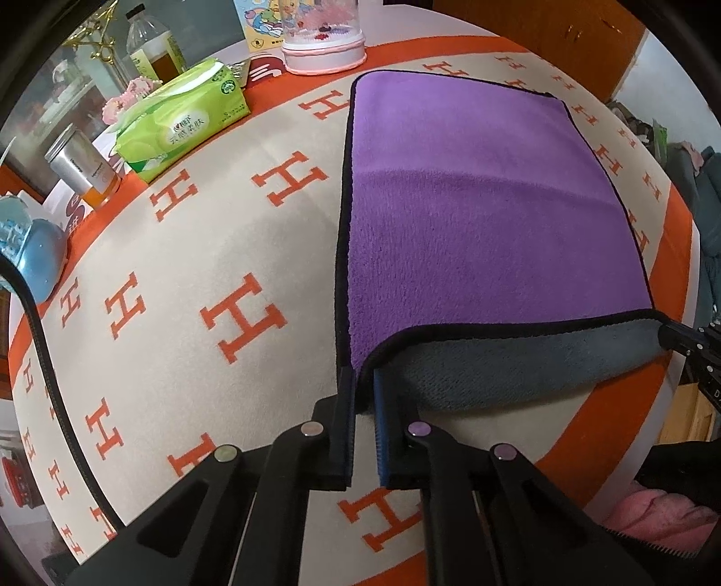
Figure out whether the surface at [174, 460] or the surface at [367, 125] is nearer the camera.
the surface at [174, 460]

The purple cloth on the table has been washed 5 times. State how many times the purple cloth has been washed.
The purple cloth has been washed 5 times.

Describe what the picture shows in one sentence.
A black gripper is at the near edge of a purple cloth with black trim and a folded-up grey underside, on a round table whose cover is patterned with orange letter H shapes, with a green tissue pack and other items near the edge.

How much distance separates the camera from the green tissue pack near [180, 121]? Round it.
17 cm

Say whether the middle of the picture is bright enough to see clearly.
Yes, the middle of the picture is lit well enough to see clearly.

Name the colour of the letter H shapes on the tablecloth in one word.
Orange

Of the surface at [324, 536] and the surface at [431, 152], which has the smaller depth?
the surface at [324, 536]

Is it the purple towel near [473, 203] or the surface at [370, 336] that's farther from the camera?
the purple towel near [473, 203]

